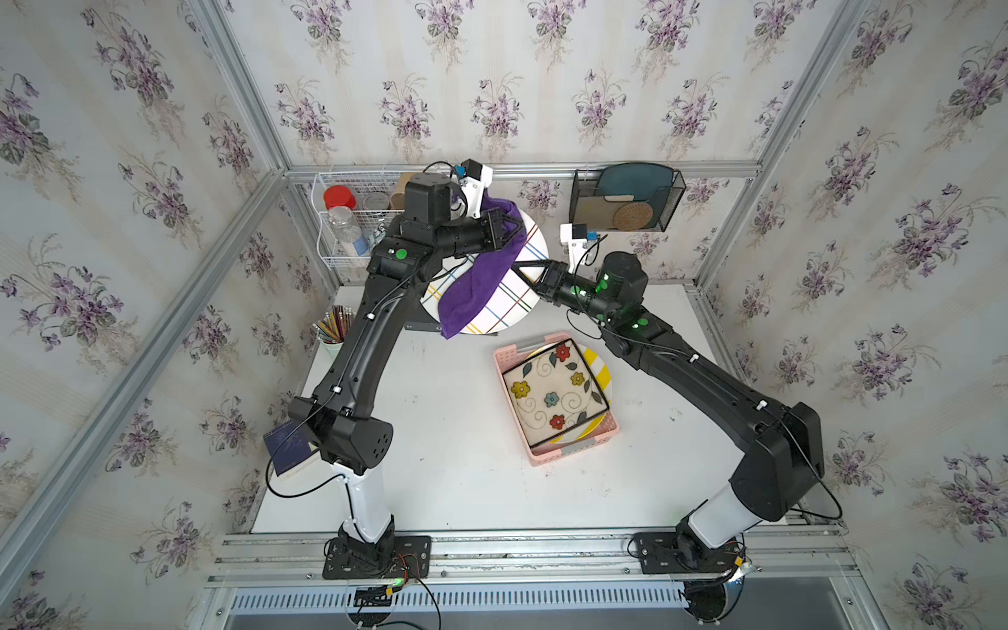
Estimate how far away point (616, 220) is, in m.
0.994
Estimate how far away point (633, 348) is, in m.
0.573
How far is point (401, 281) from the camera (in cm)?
49.4
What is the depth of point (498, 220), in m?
0.599
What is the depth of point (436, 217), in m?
0.542
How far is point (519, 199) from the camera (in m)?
1.069
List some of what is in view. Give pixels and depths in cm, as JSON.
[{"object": "pink plastic basket", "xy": [514, 353], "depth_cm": 98.5}, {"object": "clear plastic bottle", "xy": [340, 217], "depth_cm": 86.5}, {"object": "round cork coaster", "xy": [629, 216], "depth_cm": 99.0}, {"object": "red lidded jar", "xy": [334, 195], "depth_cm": 92.2}, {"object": "teal plate in holder", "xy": [646, 181], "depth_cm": 94.1}]
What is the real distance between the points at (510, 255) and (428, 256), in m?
0.203
